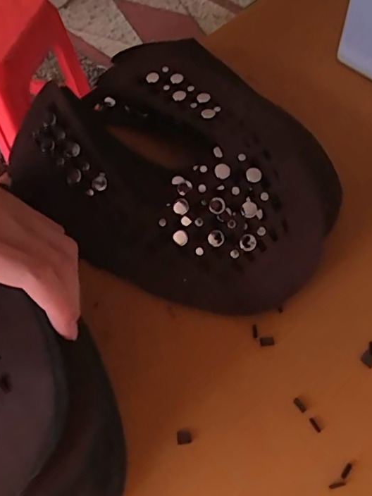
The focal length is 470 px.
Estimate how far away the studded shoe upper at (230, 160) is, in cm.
38.8
